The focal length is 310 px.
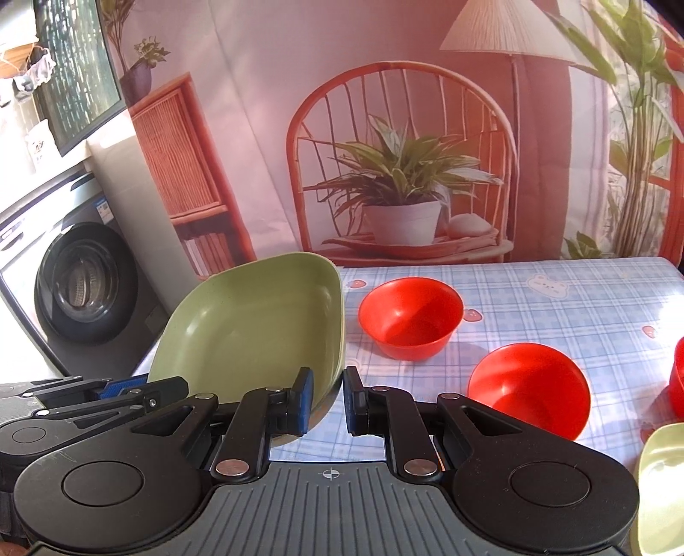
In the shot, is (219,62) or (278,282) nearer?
(278,282)

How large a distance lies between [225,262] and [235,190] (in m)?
0.187

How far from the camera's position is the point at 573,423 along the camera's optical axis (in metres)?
0.198

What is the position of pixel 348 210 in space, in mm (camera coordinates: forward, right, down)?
(592, 41, -166)

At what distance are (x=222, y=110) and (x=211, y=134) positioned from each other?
53mm

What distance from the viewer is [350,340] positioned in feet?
1.333

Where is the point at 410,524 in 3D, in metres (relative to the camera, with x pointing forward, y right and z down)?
(0.041, 0.014, 0.037)

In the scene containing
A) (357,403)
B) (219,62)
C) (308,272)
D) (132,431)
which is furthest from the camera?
(219,62)

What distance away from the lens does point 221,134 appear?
534 millimetres

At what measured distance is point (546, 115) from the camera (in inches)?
14.87

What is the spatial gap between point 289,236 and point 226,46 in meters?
0.414

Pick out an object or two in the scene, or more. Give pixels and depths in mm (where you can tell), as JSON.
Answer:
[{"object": "washing machine", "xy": [82, 282], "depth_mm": 1124}, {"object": "plate", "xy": [256, 324], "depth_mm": 212}, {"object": "pale green dish", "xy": [658, 484]}]

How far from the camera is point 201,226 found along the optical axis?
0.681m

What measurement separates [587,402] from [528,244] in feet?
1.470

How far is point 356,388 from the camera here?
105 millimetres

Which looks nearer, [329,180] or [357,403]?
[357,403]

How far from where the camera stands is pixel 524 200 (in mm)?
498

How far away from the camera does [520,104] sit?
1.257ft
